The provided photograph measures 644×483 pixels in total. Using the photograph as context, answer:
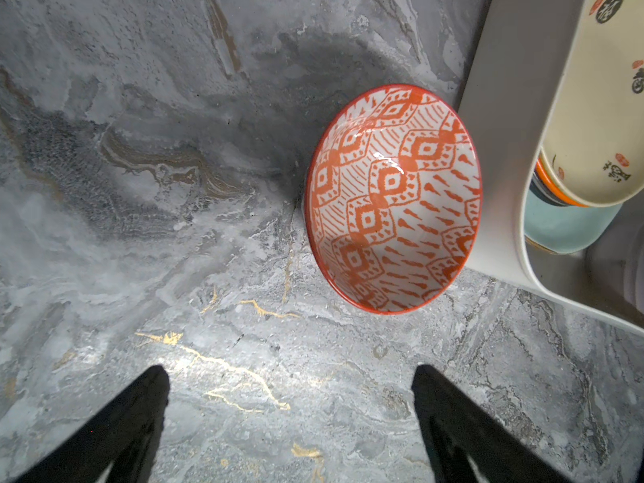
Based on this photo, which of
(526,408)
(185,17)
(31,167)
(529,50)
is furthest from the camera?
(526,408)

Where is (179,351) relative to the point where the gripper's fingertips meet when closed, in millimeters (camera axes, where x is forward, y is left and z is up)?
(71, 80, -20)

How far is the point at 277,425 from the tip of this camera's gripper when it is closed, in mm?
136

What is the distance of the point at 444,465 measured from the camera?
0.285 feet

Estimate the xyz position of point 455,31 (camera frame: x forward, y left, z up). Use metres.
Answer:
(0.228, -0.108, 0.162)

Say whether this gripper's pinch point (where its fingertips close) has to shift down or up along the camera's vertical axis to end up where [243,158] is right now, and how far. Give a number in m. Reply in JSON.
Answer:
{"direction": "up", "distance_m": 0.096}

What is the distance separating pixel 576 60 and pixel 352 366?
0.281 meters

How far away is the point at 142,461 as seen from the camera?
0.078m

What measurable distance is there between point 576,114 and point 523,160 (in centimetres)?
12.3

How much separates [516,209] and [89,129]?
0.788 feet

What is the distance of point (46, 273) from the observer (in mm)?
132

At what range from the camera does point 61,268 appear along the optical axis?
13.5 centimetres

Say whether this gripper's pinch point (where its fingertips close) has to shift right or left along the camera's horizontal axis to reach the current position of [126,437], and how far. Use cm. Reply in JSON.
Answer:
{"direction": "left", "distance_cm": 4.2}

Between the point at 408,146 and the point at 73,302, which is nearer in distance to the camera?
the point at 73,302

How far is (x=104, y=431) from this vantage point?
0.205 ft

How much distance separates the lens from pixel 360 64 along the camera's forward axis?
19.6cm

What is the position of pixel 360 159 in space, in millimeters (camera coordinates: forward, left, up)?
(189, -25, 53)

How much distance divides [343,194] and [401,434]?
0.208 meters

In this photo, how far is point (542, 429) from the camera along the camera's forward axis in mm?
347

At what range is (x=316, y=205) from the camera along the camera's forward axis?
0.582 ft

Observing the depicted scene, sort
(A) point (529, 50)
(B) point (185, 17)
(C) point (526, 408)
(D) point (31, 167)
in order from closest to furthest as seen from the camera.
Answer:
(D) point (31, 167), (B) point (185, 17), (A) point (529, 50), (C) point (526, 408)

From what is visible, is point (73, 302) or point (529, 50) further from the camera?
point (529, 50)

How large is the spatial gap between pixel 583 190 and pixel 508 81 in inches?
4.65

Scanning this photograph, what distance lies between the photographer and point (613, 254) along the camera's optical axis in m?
0.319

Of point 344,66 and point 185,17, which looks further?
point 344,66

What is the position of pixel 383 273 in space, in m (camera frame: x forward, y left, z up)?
(0.189, -0.040, -0.019)

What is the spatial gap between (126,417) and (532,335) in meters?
0.374
